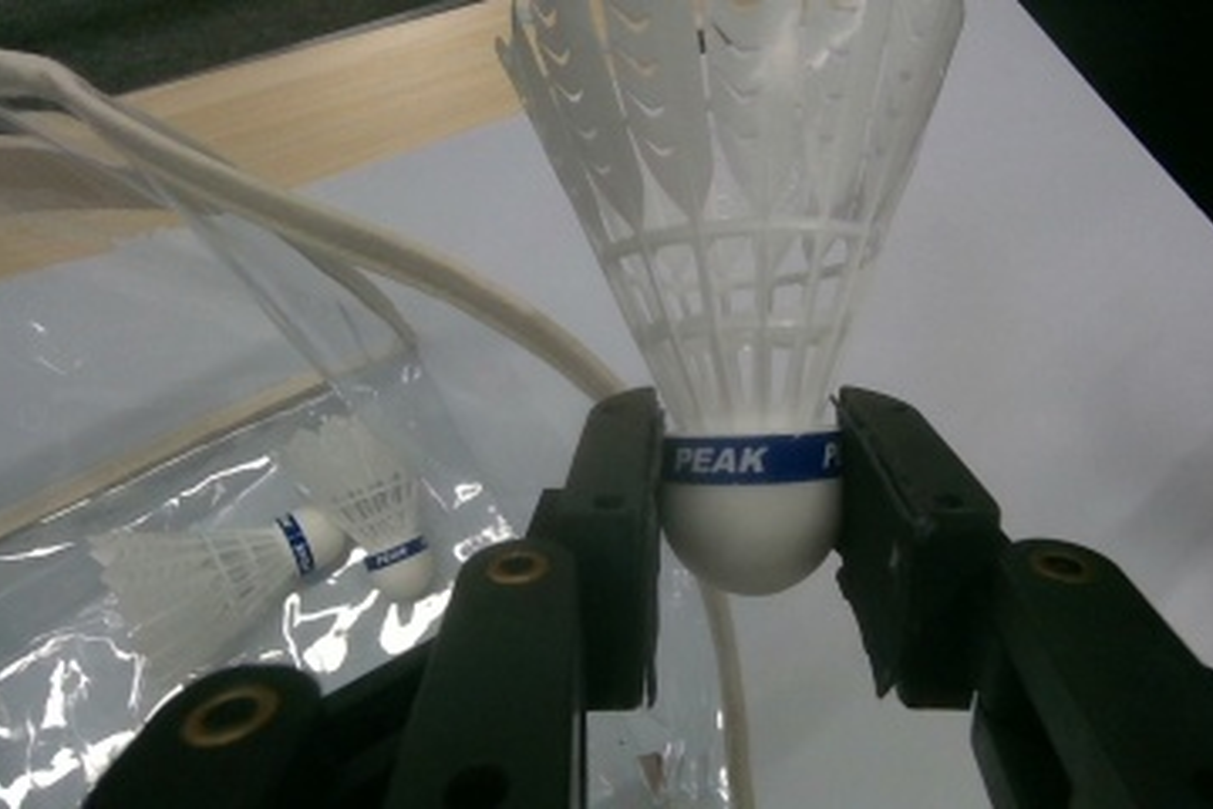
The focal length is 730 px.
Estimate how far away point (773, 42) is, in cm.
7.4
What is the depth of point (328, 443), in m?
0.318
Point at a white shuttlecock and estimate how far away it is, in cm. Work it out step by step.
Pixel: (348, 470)
Edges: (313, 429), (434, 578)
Size in the image = √((434 - 313)² + (578 - 429)²) = 192 px
Real size ≈ 8.6 cm
Depth = focal length × real size / size in the image = 730 × 8.6 / 192 = 32.7 cm
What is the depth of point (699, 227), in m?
0.082
